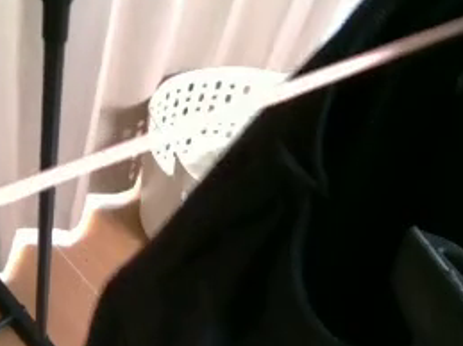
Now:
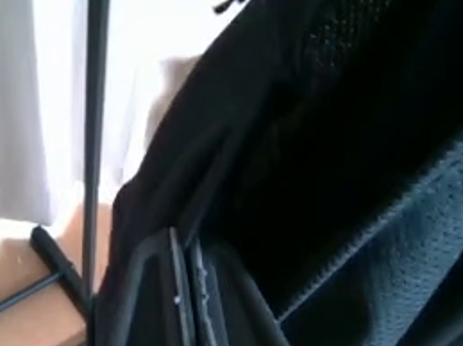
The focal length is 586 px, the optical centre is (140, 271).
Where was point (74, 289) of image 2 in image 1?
[27, 332]
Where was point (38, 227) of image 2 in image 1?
out of view
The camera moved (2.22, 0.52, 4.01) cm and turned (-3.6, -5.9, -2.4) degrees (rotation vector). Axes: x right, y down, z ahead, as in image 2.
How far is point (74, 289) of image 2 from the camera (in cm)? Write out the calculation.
Same point in image 1: (27, 332)
Lens distortion: small
Corrected for the turn = (27, 332) rotated by (3.6, 5.9, 2.4) degrees = (87, 291)
Disparity in x = 87 − 74 = 13 px
Pixels from centre = 87 − 140 = -53 px
Depth = (focal length × move right − pixels from centre × move ahead) / disparity = (586 × 2.22 − (-53) × 4.01) / 13 = (1300.92 − (-212.53)) / 13 = 1513.45 / 13 = 116.4 cm
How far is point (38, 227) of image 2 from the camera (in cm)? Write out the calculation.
Same point in image 1: out of view, so can't triangulate
Depth by eye ≈ 123.6 cm
